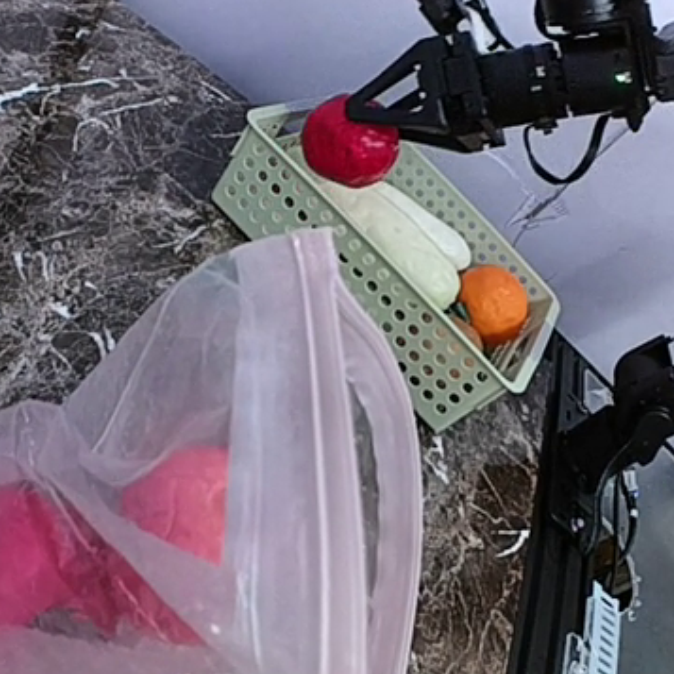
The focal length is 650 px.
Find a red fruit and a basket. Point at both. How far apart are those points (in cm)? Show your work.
Red fruit: at (353, 153), depth ≈ 45.4 cm
Basket: at (267, 191), depth ≈ 48.3 cm
Difference across the image ≈ 6.9 cm
Depth difference = 48.3 - 45.4 = 2.9 cm
Distance = sqrt(difference across the image^2 + depth difference^2) = sqrt(6.9^2 + 2.9^2) = 7.5 cm
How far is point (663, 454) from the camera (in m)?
0.782
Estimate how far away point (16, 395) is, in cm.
31.6
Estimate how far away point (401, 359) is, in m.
0.498
